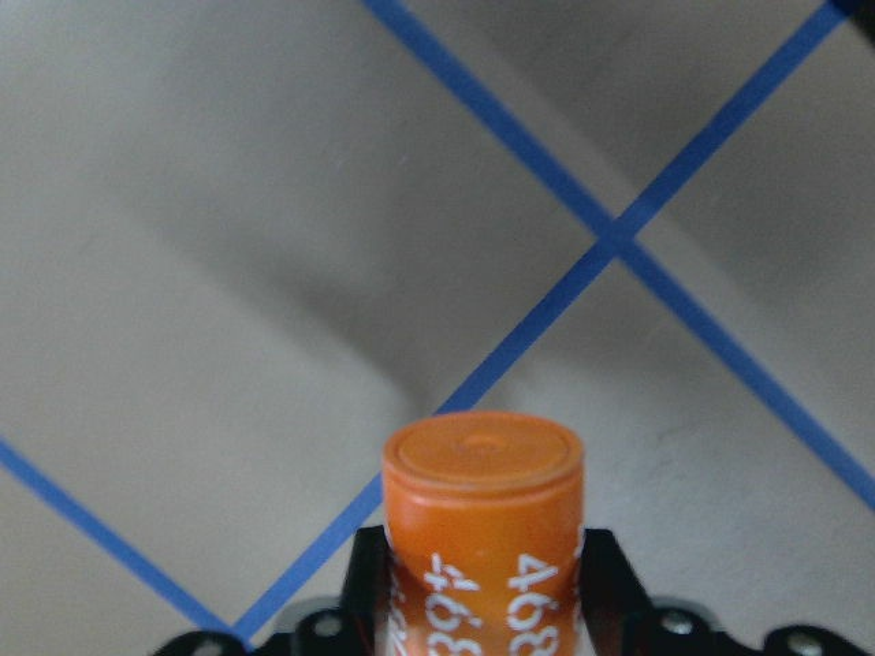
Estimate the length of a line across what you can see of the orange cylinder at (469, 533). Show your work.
Real size ≈ 4.4 cm
Edge pixels: (387, 533), (581, 533)
Size in pixels = 581 - 387 = 194 px
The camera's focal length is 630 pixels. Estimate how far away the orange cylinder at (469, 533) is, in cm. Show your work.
Depth = focal length × real size / size in pixels = 630 × 4.4 / 194 = 14.3 cm
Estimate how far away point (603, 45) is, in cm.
23.6
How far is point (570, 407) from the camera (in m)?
0.262
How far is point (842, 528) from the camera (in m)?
0.270
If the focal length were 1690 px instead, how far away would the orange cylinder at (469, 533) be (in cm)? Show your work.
Depth = focal length × real size / size in pixels = 1690 × 4.4 / 194 = 38.3 cm
